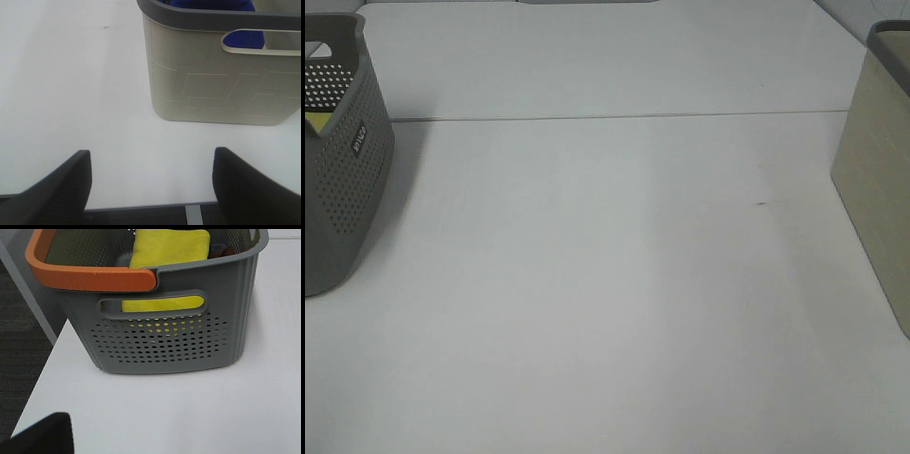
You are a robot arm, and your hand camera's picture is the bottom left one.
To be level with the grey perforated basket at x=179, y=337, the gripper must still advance 25.2 cm.
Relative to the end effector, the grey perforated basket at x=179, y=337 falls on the left.
